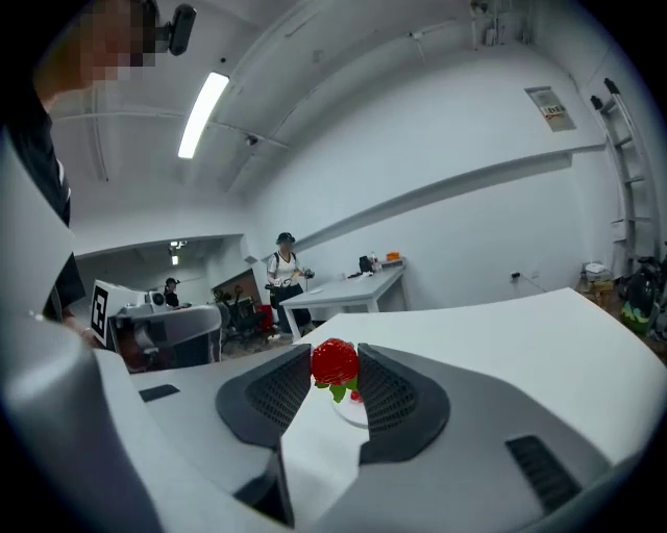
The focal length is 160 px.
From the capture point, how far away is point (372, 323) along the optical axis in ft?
1.654

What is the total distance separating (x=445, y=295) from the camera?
1.505 meters

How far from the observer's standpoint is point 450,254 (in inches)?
55.49

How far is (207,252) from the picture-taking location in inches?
209.19

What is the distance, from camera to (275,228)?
271.0 centimetres

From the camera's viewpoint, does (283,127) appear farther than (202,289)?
No

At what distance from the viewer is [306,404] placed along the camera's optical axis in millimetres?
226

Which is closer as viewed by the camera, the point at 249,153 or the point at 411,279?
the point at 411,279

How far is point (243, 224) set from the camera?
3.062 m

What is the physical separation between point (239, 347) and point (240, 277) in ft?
7.140

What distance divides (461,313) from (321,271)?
2130mm

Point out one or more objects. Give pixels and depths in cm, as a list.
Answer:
- plate (352, 411): 18.9 cm

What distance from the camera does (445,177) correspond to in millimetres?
1217

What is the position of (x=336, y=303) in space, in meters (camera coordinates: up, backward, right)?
(-0.269, -1.120, 0.011)

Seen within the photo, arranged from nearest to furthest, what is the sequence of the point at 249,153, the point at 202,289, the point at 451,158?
the point at 451,158
the point at 249,153
the point at 202,289

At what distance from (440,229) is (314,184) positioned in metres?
1.713

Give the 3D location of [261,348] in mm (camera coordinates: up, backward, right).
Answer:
(-1279, -2168, -1146)

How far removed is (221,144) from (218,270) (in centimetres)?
443.3
